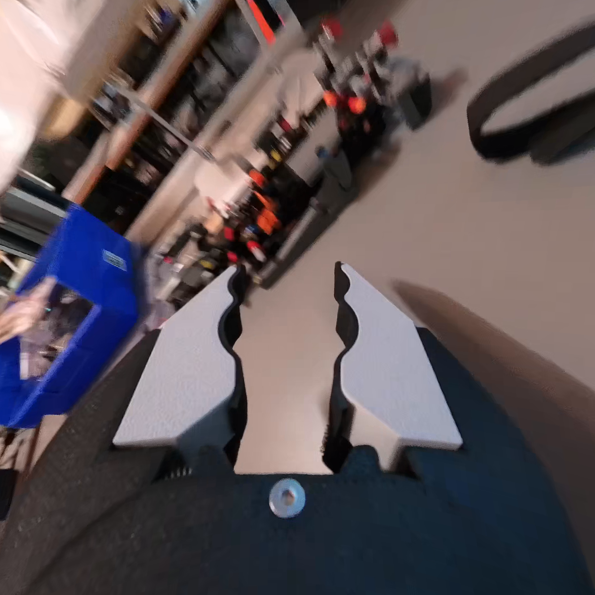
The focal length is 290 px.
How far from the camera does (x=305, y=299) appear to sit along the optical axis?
194 mm

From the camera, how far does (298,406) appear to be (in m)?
0.164

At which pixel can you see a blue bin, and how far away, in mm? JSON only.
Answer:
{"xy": [67, 324], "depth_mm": 377}

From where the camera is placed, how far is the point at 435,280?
0.145m

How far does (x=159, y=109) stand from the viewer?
1.443 metres

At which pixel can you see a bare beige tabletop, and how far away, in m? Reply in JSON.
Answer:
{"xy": [431, 249], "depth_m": 0.153}

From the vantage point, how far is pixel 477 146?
14.3 cm

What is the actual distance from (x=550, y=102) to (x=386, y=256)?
0.105m

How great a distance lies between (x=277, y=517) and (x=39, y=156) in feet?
10.057

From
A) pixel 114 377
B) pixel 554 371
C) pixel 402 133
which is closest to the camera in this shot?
pixel 114 377

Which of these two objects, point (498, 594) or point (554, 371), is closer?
point (498, 594)

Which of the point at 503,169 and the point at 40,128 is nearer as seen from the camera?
the point at 503,169

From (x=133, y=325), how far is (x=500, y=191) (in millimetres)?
394

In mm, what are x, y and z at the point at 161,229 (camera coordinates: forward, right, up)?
(452, -215, 108)

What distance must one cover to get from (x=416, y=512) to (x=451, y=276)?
116 millimetres

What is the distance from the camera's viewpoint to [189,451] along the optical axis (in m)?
0.063

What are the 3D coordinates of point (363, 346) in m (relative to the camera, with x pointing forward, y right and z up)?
(0.086, 0.019, -0.014)

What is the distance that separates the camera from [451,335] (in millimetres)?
130

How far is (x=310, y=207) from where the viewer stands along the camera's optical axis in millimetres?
202
